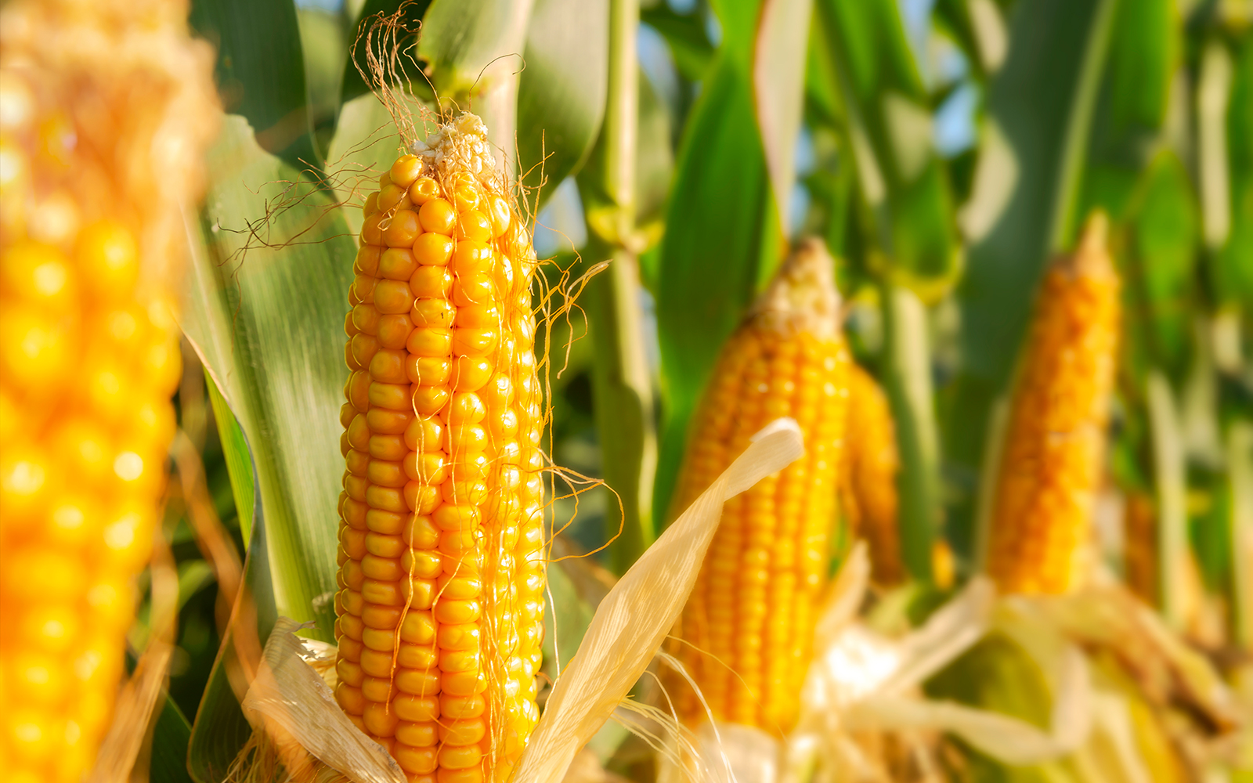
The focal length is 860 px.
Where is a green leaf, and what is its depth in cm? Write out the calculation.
Position in the image: (279, 350)
Opposite edges: (237, 117), (319, 636)
Size in the image = sqrt((319 - 237)^2 + (636 - 117)^2) = 525 px
Physical size: about 14.2 cm
Depth = focal length * physical size / size in the image = 860 * 14.2 / 525 = 23.3 cm
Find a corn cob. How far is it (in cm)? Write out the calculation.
Position in the image: (776, 511)
Opposite edges: (738, 722), (810, 241)
Size in the image = sqrt((810 - 738)^2 + (722 - 241)^2) = 486 px
Physical size: about 17.5 cm
Depth = focal length * physical size / size in the image = 860 * 17.5 / 486 = 31.0 cm
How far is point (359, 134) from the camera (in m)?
0.253
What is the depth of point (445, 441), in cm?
18.5
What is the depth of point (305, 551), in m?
0.232
